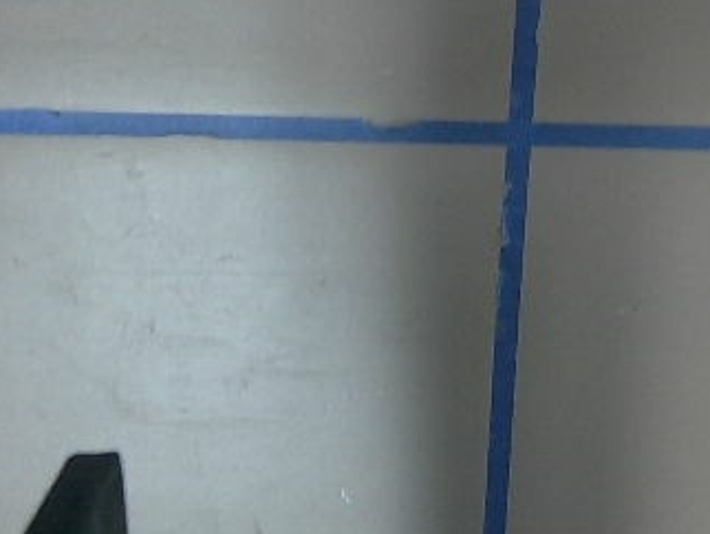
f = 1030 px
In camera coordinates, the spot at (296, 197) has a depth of 0.427 m.
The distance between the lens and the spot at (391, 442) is 0.455 m.
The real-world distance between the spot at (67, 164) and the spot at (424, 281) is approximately 0.156 m.
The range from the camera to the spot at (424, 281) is 0.435 m.
